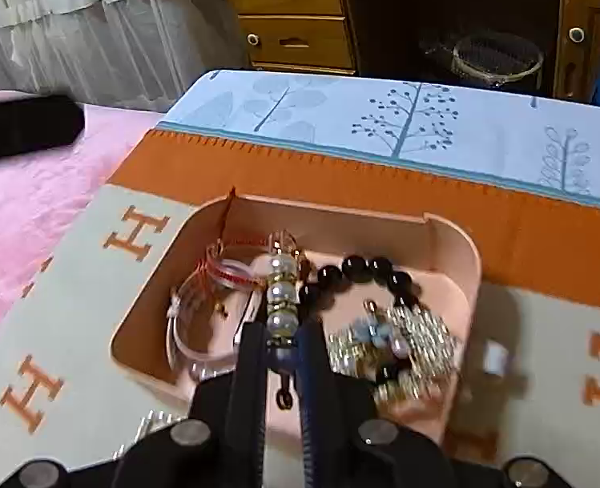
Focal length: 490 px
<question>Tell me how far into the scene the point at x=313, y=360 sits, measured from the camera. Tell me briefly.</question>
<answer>The camera is separated from the point at x=313, y=360 by 4.3in.</answer>
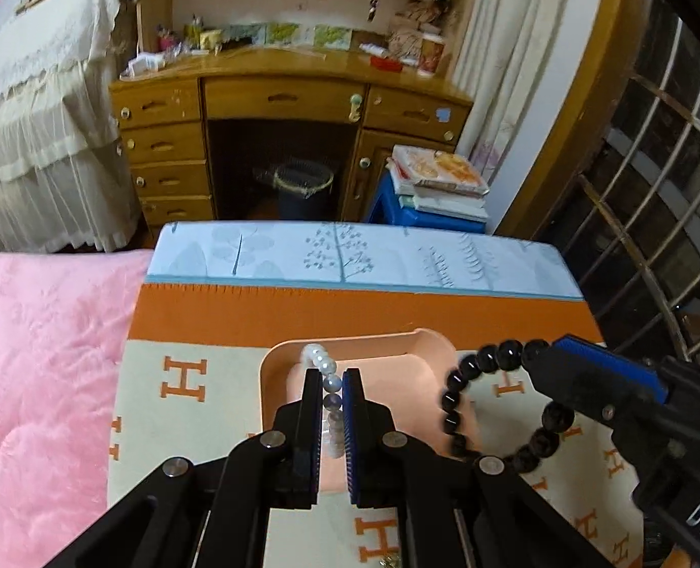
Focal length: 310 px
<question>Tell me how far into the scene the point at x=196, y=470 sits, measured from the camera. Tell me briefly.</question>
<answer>The camera is separated from the point at x=196, y=470 by 2.6in.</answer>
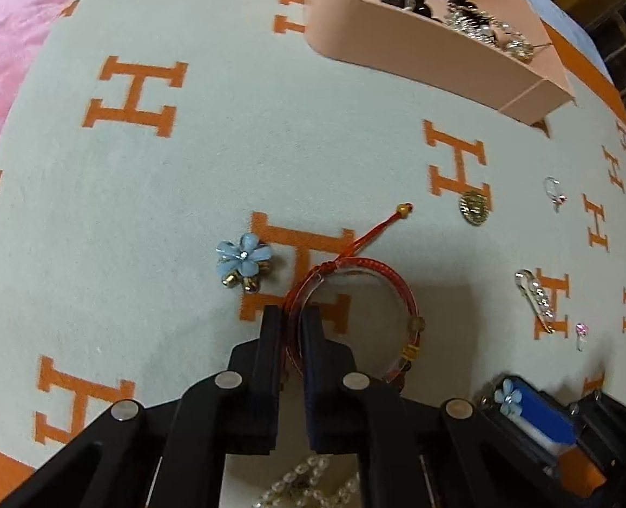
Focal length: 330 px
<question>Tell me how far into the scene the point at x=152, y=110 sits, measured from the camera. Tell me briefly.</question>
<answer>The camera is separated from the point at x=152, y=110 by 5.1in.</answer>
